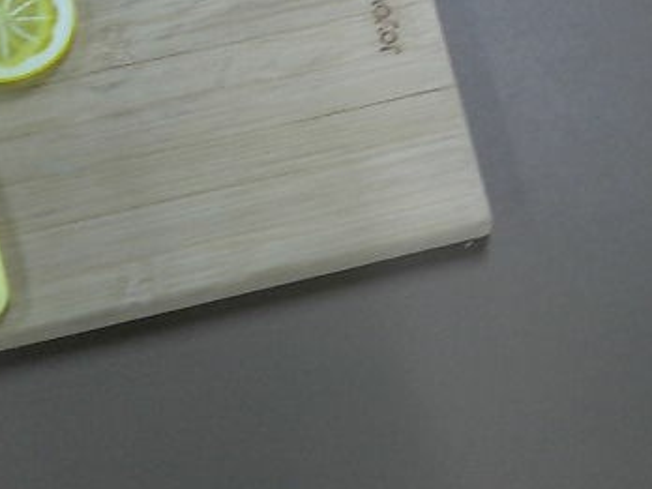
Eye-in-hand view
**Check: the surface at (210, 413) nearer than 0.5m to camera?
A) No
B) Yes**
B)

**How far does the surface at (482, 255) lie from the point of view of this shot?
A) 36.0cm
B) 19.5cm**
A)

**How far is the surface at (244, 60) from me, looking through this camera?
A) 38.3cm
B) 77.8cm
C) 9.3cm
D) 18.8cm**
A)

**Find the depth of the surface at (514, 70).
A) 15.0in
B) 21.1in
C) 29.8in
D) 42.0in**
A)

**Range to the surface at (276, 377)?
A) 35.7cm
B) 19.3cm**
A)

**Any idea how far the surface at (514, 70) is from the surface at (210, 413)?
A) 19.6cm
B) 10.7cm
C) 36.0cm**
A)

